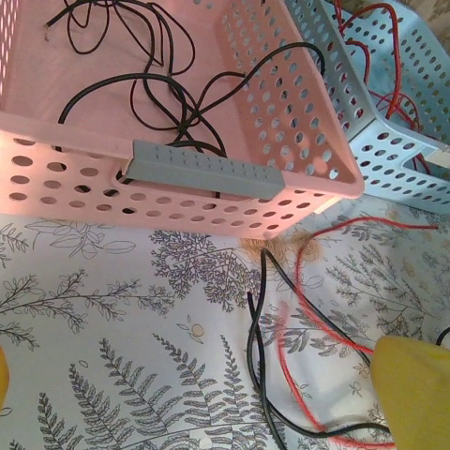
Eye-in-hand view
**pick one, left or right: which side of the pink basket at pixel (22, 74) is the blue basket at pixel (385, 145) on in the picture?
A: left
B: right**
B

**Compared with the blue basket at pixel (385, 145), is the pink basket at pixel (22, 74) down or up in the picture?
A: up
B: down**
A

